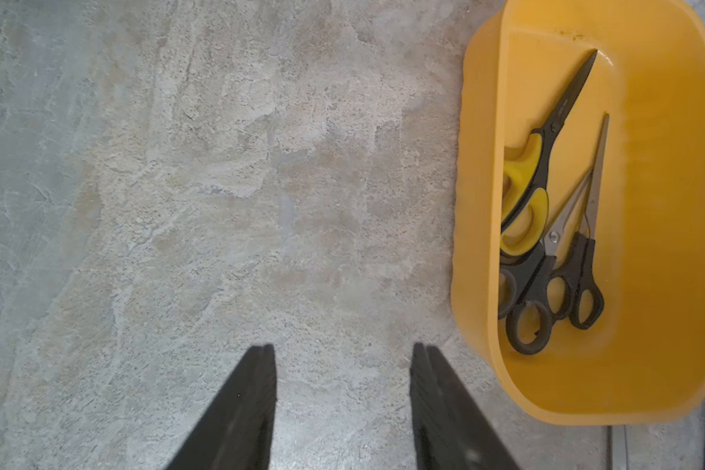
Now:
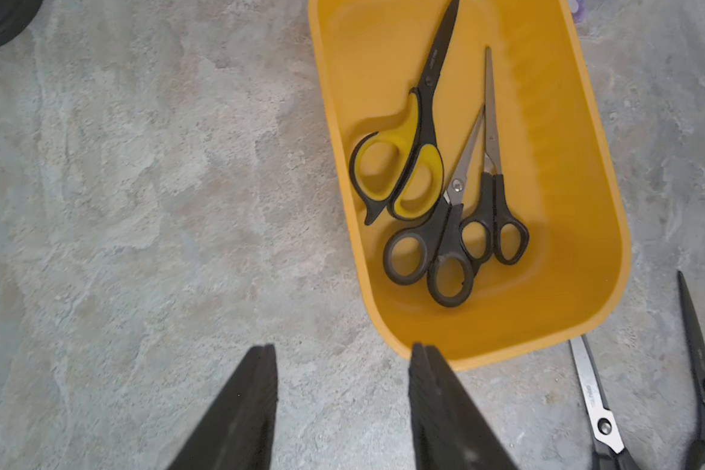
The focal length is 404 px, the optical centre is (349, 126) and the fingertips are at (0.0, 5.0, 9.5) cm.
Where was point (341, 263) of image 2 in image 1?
[428, 276]
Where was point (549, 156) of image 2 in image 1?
[640, 237]
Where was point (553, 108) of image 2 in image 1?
[665, 195]
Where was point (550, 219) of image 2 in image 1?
[624, 297]
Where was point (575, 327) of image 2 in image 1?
[633, 414]
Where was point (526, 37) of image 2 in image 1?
[653, 117]
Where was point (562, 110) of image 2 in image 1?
[678, 200]
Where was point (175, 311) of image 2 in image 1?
[256, 273]
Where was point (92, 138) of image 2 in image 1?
[218, 65]
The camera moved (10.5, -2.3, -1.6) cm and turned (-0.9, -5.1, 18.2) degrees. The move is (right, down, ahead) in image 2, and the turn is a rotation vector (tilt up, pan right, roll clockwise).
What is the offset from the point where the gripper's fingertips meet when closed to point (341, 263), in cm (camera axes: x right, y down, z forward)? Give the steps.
Match in image 1: (428, 276)
Lens distortion: small
Without the rotation = (428, 276) rotated by (0.9, 5.1, -18.2) degrees = (508, 234)
Shift in x = 508 - 341 = 167 px
Pixels from centre = 508 - 349 = 159 px
Depth = (focal length * move right - pixels from centre * move ahead) / shift = (404 * 10.5 - 159 * (-1.6)) / 167 = (4242 - (-254.4)) / 167 = 4496.4 / 167 = 26.9 cm
Right of the camera: about -0.5 cm
Down from the camera: about 8.5 cm
From the fingertips = (right, down, depth) - fingertips = (-0.5, 8.5, 26.9) - (0.0, 5.0, 9.5) = (-0.5, 3.5, 17.4) cm
Between the fingers? no
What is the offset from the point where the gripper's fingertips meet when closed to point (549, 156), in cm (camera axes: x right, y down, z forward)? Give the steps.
Match in image 1: (640, 237)
Lens distortion: small
Without the rotation = (640, 237) rotated by (0.9, 5.1, -18.2) degrees = (719, 129)
Shift in x = 719 - 549 = 170 px
Pixels from centre = 719 - 349 = 370 px
Depth = (focal length * move right - pixels from centre * move ahead) / shift = (404 * 10.5 - 370 * (-1.6)) / 170 = (4242 - (-592)) / 170 = 4834 / 170 = 28.4 cm
Right of the camera = (x - centre x) * depth / focal length = (549 - 349) * 28.4 / 404 = 14.1 cm
Down from the camera = (y - centre y) * depth / focal length = (156 - 126) * 28.4 / 404 = 2.1 cm
From the fingertips = (right, down, depth) - fingertips = (14.1, 2.1, 28.4) - (0.0, 5.0, 9.5) = (14.1, -2.9, 18.9) cm
Between the fingers? no
